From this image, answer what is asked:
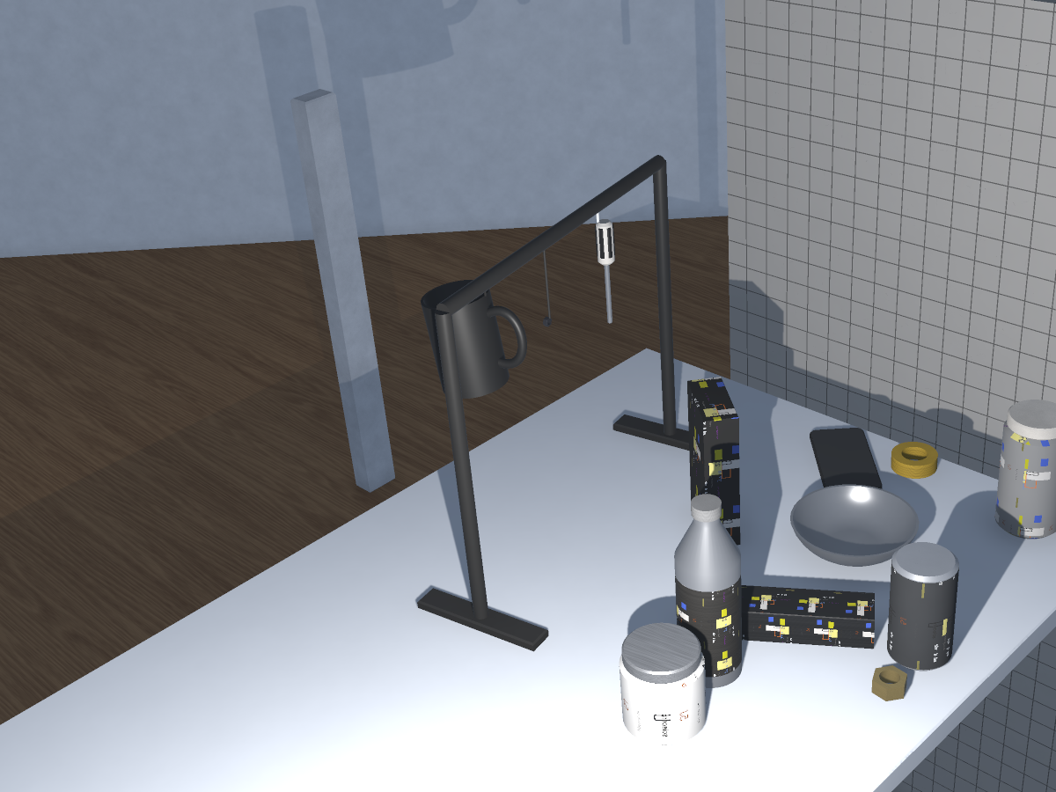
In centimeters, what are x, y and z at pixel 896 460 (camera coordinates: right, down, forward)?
(46.0, 8.1, 178.9)

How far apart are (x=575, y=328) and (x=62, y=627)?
166.1 cm

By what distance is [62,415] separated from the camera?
3884 millimetres

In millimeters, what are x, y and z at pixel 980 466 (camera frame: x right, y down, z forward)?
(647, 101, 2048)

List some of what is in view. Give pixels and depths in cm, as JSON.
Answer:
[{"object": "screwdriver", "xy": [605, 255], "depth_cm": 163.5}, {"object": "box", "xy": [808, 616], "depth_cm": 151.2}]

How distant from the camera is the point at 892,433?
7.025ft

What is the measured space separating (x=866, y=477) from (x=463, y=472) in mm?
564

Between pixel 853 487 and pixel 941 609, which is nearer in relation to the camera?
pixel 941 609

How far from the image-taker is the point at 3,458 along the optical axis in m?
3.716

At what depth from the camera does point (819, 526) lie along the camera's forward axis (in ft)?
5.572

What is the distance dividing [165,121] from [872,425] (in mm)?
3109

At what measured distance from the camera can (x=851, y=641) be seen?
4.978 feet

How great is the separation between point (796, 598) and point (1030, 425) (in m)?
0.330

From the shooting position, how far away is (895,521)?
5.513 feet

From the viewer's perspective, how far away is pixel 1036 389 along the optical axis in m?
1.927

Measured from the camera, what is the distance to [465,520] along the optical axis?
60.22 inches

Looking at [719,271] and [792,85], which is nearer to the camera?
[792,85]

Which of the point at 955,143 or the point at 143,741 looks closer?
the point at 143,741
